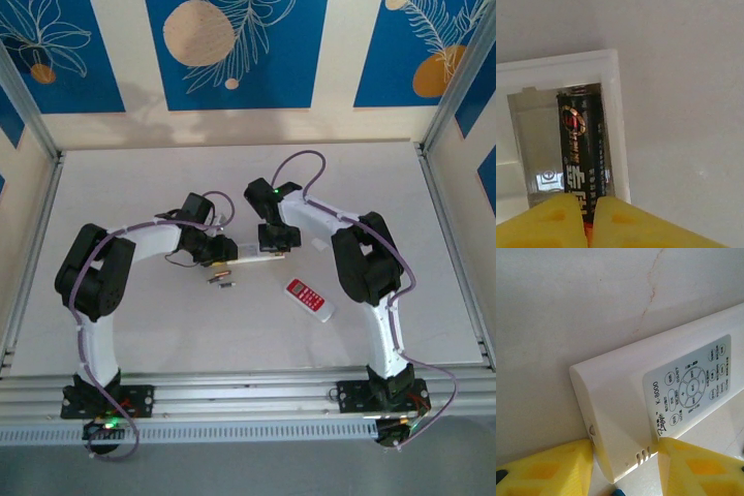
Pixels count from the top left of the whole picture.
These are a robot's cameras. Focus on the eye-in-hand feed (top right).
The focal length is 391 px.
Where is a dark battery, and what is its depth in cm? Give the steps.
Position in the image: (586, 137)
Opposite edges: (576, 88), (592, 226)
Apparent size = sqrt((592 - 576)^2 + (226 - 88)^2) = 139 px
True size ≈ 2.9 cm
Depth = focal length * true size / apparent size = 391 * 2.9 / 139 = 8.2 cm
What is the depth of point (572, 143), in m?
0.087
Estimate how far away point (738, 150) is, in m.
0.111
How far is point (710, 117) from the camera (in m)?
0.107
